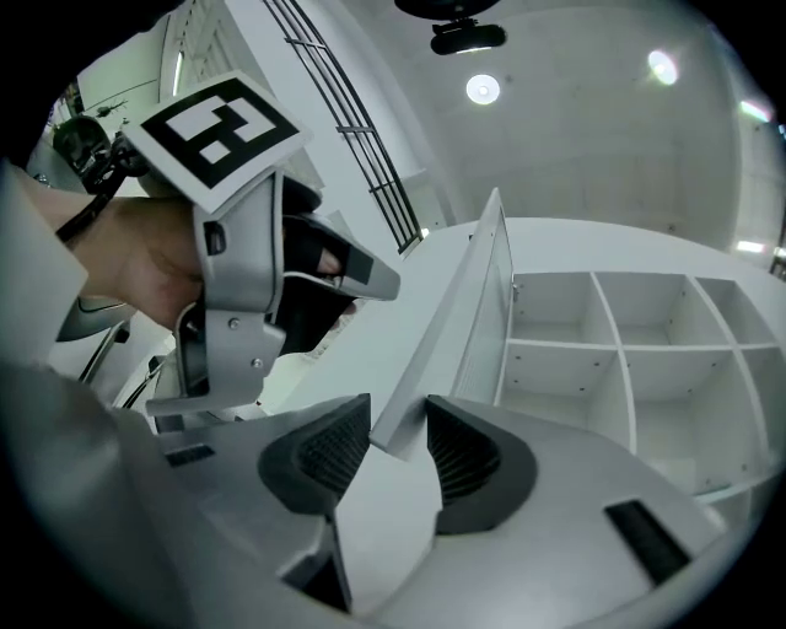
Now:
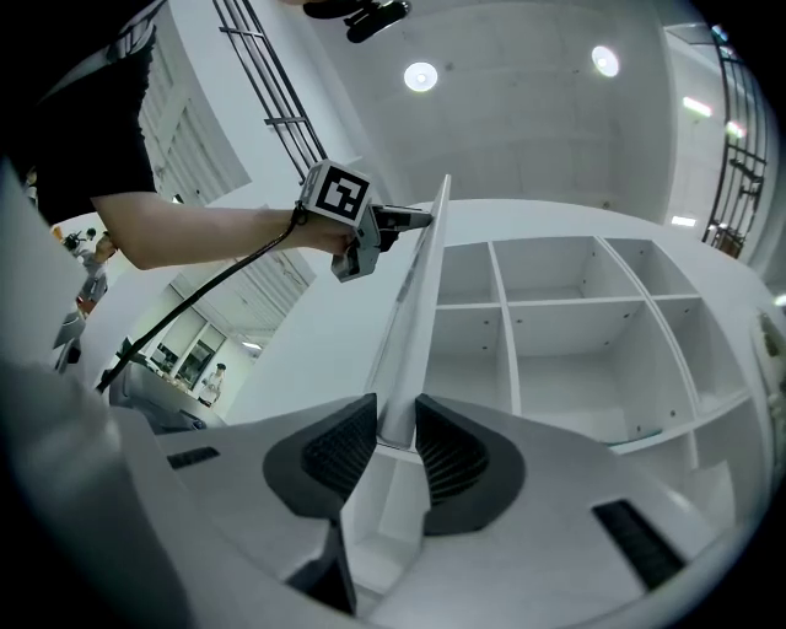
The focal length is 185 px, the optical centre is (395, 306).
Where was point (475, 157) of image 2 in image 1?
[539, 173]
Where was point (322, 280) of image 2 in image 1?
hidden
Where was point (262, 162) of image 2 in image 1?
[335, 168]
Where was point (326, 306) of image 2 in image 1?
[392, 319]
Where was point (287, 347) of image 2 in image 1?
[349, 356]
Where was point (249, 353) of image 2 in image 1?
hidden
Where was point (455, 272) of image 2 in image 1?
[548, 301]
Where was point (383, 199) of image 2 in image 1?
[445, 214]
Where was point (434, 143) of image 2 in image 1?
[496, 157]
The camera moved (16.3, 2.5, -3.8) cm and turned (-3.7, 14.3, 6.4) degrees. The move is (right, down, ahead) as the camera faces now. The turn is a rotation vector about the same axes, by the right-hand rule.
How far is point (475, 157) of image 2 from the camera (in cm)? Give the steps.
Same point in image 1: (539, 173)
Lens distortion: too large to triangulate
Depth by eye ≈ 344.4 cm
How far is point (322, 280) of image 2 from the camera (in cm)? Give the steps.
Same point in image 1: hidden, so can't triangulate
Depth by eye ≈ 158.6 cm
